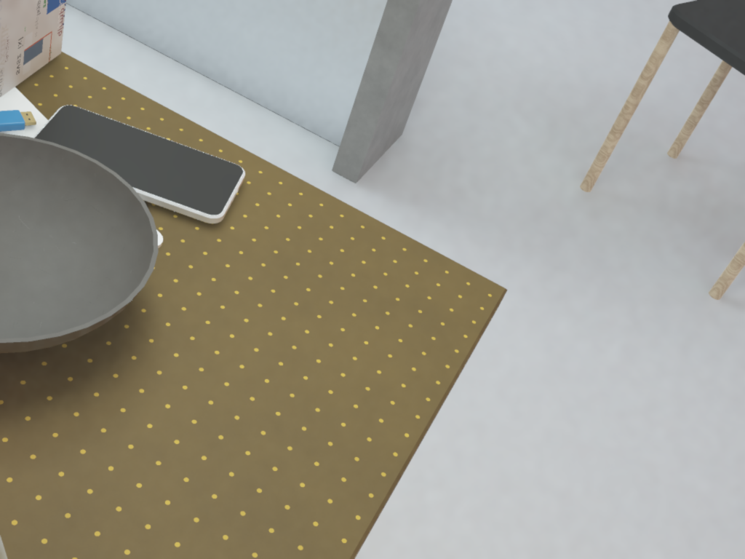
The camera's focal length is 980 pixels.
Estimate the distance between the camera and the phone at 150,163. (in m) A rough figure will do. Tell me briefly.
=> About 0.76 m from the camera.
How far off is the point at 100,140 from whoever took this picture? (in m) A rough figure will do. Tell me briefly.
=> 0.76 m or so.
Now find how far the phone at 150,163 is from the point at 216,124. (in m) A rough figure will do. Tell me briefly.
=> I'd say 1.30 m.
